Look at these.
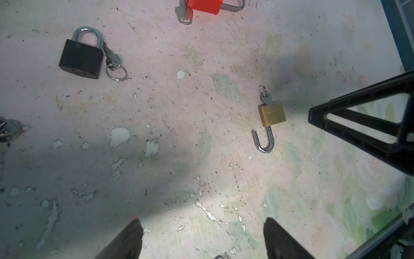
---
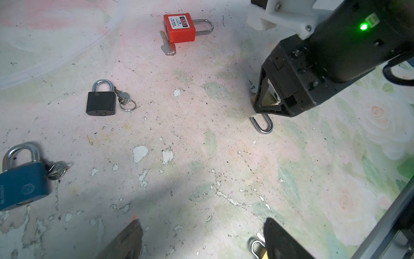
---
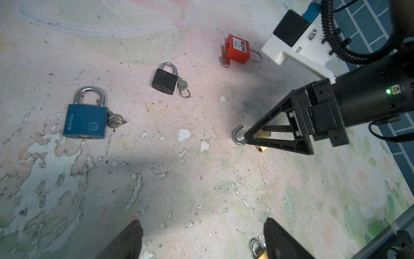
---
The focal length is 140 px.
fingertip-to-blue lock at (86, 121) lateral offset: left: 127 millimeters
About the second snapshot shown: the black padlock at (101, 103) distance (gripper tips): 187 millimeters
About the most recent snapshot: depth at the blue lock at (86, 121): 163 millimeters
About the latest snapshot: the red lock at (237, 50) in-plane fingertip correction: right: 74 millimeters / up: 109 millimeters
